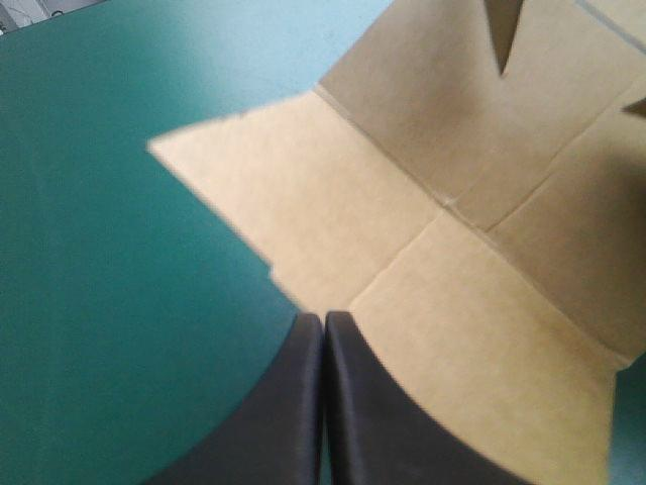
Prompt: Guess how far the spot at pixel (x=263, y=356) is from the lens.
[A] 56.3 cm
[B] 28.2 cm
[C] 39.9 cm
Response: [B] 28.2 cm

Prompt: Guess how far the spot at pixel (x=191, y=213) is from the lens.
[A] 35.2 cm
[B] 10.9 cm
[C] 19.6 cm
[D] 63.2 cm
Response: [A] 35.2 cm

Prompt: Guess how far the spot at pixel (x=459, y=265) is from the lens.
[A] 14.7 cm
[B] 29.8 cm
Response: [B] 29.8 cm

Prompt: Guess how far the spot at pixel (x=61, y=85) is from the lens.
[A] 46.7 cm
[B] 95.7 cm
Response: [A] 46.7 cm

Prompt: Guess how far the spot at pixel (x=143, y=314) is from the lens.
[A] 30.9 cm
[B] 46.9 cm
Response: [A] 30.9 cm

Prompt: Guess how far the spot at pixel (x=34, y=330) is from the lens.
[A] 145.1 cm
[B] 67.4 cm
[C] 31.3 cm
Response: [C] 31.3 cm

